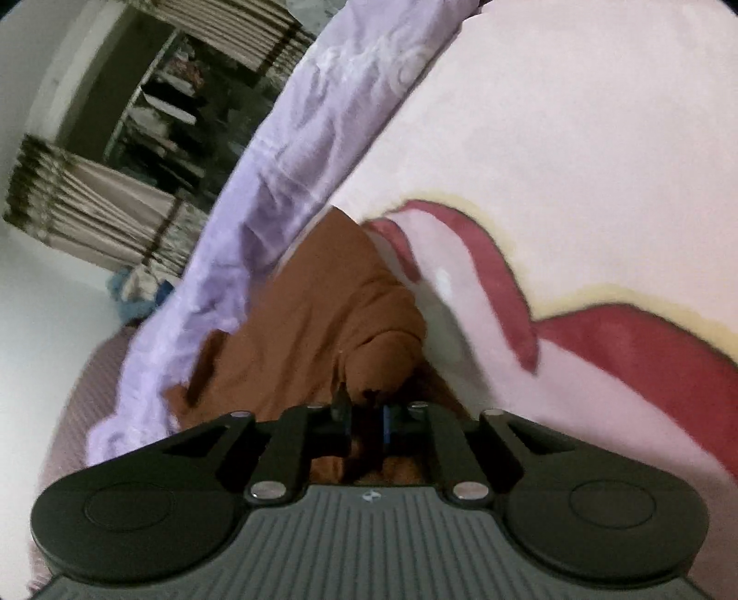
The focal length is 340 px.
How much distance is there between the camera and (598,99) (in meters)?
0.133

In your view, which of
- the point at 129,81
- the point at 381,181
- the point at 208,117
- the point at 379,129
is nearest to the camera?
the point at 381,181

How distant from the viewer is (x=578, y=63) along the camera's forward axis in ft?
0.492

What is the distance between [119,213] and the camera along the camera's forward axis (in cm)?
189.6

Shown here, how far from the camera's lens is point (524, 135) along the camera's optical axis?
17.4 cm

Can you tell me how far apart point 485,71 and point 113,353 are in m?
2.341

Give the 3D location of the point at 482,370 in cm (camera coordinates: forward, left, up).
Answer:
(14.4, -4.8, -2.7)

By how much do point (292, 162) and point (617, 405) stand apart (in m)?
0.410

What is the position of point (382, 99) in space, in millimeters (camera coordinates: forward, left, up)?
(339, -11, 235)

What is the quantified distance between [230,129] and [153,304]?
191.3 centimetres

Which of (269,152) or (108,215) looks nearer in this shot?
(269,152)

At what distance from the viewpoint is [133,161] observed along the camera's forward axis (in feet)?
7.567

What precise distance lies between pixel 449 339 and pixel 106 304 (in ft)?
10.128

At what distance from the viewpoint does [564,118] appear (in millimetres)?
150

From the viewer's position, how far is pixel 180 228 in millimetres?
2096

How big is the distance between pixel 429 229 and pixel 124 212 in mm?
2551

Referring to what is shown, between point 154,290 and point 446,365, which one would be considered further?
point 154,290

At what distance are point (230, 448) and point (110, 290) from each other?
3031 millimetres

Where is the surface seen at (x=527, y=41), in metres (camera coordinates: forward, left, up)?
(0.198, -0.128, 0.220)

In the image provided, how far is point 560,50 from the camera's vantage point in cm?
16.5

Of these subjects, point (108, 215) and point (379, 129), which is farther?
point (108, 215)

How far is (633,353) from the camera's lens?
3.61 inches

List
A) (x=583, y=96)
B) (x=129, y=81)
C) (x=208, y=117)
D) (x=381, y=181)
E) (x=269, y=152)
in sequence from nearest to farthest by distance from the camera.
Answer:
(x=583, y=96), (x=381, y=181), (x=269, y=152), (x=129, y=81), (x=208, y=117)
